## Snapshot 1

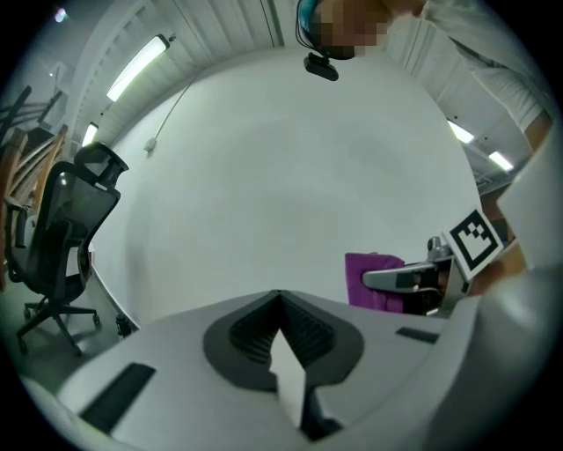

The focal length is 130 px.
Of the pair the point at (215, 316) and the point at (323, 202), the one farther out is the point at (323, 202).
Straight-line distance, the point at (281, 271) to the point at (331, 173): 340 millimeters.
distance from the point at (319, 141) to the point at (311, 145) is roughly 35 millimeters
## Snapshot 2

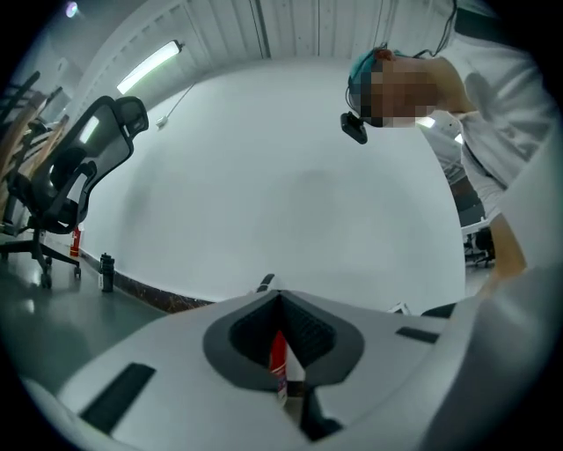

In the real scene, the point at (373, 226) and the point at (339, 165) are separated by 264 millimeters, point to point.
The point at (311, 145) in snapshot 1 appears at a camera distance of 426 millimeters.
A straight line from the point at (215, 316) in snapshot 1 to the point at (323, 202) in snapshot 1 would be 383 millimeters long.
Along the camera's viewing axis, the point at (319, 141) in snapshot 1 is 423 millimeters out.
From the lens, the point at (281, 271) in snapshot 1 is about 375 millimeters away.
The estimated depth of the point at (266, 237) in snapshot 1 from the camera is 398 millimeters.
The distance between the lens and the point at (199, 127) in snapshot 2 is 610 millimeters.
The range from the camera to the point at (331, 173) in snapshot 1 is 397 millimeters.
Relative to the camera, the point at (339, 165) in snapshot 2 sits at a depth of 473 millimeters.
